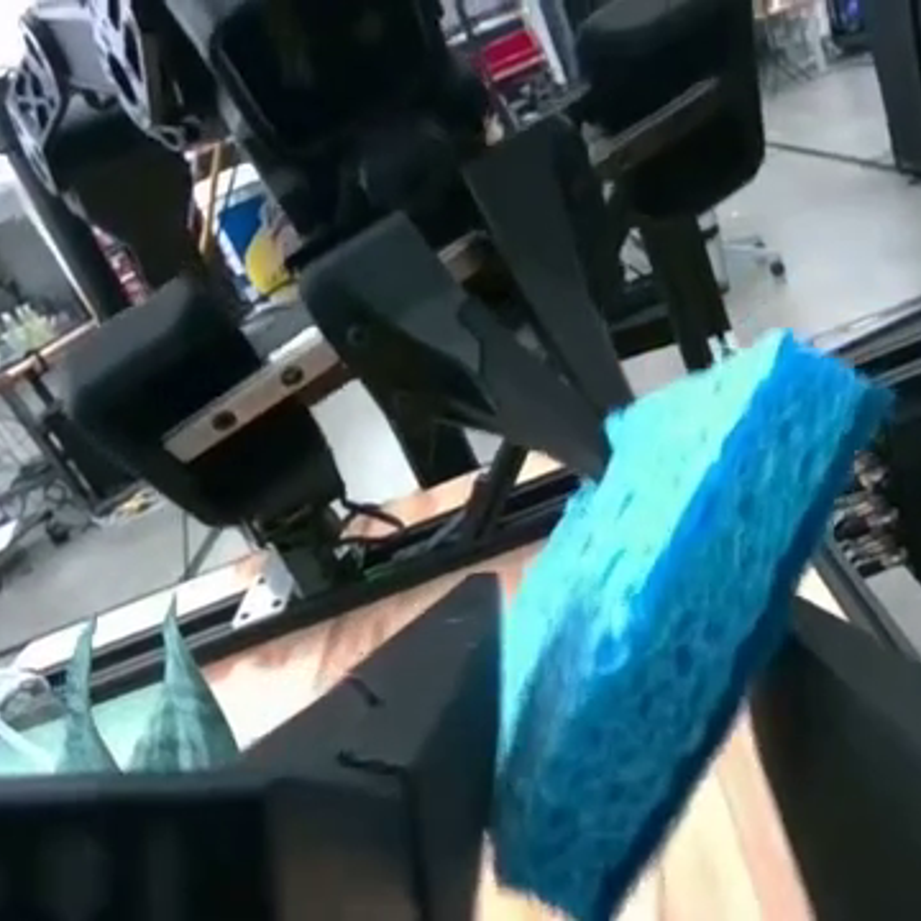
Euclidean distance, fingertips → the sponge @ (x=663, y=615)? 1.0 in.
